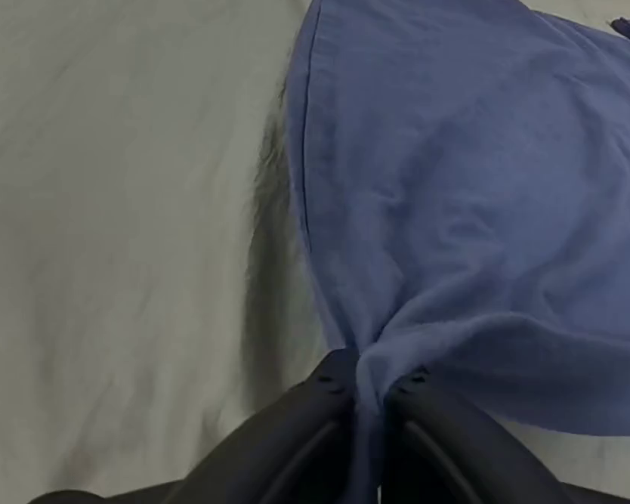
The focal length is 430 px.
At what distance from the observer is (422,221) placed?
231 mm

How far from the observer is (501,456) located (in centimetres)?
6.8

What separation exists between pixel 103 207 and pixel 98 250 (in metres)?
0.027

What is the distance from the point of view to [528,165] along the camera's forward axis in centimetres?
26.4

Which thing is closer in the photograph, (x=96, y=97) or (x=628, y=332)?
(x=628, y=332)

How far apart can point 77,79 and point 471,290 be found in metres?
0.291

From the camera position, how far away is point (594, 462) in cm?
18.1

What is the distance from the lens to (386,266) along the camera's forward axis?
0.692 feet

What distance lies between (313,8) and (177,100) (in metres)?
0.160

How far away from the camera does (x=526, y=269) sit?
0.220m

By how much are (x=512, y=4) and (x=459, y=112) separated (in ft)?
0.741

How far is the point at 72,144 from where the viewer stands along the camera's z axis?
0.768 ft

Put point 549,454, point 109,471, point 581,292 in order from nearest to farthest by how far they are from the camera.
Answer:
point 109,471, point 549,454, point 581,292

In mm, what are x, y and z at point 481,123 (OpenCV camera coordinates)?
(118, -89, 278)

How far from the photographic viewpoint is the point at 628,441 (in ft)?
0.624

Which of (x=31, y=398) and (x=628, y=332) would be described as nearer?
(x=31, y=398)

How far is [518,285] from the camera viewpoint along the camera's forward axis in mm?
214

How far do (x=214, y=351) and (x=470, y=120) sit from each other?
22.4 cm

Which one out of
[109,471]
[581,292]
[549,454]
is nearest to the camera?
[109,471]

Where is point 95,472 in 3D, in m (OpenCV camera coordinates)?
(-0.093, 0.095, 0.155)

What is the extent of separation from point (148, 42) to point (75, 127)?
0.325 feet

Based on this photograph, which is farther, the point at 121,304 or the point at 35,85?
the point at 35,85

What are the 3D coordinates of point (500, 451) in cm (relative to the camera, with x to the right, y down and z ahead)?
(3.2, 3.8, 7.0)
